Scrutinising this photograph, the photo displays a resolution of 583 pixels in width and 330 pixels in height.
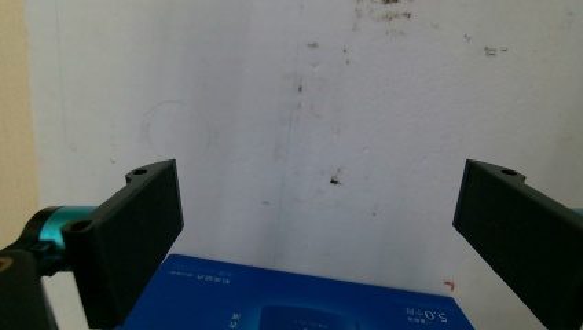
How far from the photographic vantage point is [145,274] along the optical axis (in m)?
0.078

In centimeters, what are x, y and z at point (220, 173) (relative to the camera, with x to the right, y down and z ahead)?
(-5.7, 0.7, 23.8)

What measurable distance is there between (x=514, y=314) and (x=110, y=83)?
0.381 metres

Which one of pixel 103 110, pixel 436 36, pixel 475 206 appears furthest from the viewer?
pixel 103 110

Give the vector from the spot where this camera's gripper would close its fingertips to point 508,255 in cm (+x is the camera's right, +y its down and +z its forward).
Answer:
(4.9, 1.7, -3.3)

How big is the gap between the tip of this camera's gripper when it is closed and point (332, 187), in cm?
12.5

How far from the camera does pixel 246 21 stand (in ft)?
0.697

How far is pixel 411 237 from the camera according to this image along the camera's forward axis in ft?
0.796

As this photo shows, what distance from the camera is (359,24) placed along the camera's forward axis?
0.687 ft

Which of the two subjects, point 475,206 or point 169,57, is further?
point 169,57

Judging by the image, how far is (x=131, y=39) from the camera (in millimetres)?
219

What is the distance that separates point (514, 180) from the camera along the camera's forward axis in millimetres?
81

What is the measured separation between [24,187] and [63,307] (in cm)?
11.5

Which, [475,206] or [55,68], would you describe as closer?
[475,206]

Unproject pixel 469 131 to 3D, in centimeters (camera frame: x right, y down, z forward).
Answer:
(13.3, -2.5, 22.2)

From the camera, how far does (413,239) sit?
0.243 meters

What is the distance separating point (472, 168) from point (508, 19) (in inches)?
6.96

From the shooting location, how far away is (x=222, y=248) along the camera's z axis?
25.2 cm

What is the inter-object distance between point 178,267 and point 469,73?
26.6cm

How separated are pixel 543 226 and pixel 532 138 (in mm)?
198

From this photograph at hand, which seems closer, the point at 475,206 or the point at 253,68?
the point at 475,206

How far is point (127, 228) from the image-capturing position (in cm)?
7.1

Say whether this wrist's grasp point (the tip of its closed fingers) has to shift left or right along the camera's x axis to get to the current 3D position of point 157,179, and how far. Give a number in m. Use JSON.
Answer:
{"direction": "left", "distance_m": 0.048}

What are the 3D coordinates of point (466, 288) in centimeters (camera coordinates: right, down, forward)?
(14.8, 10.4, 25.0)

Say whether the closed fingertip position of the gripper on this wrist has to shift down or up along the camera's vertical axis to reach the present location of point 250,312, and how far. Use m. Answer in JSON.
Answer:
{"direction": "down", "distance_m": 0.095}

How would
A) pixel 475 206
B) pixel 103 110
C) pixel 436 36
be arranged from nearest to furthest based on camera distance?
pixel 475 206 → pixel 436 36 → pixel 103 110

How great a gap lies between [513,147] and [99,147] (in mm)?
322
